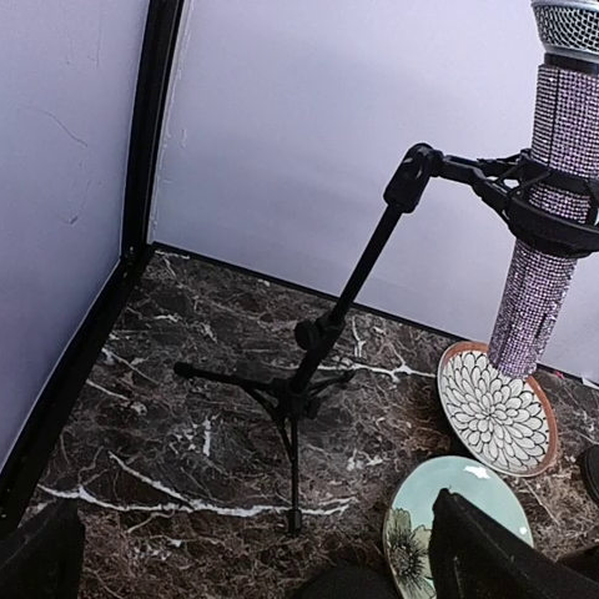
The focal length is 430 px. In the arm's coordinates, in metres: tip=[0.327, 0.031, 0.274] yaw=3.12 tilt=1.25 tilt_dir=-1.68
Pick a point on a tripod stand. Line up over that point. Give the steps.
Tripod stand: at (287, 387)
Going straight down, the gripper lands: below the picture
Gap right in the picture ≈ 0.083 m
Gap up in the picture ≈ 0.192 m
Picture right, in the arm's axes = (cos(yaw), sin(yaw)) = (cos(3.12), sin(3.12)) = (-1.000, 0.022)
Picture up, in the arm's axes = (-sin(yaw), cos(yaw)) = (-0.022, -1.000)
Move = gap right × picture right + gap up × picture up = 0.083 × (-1.000, 0.022) + 0.192 × (-0.022, -1.000) = (-0.087, -0.190) m
Goal = tip + move = (0.327, 0.031) + (-0.087, -0.190) = (0.240, -0.159) m
Length of the move = √((-0.087)² + (-0.190)²) = 0.209 m
Lined up to begin with (within 0.02 m)? 0.209 ≥ 0.02, so no
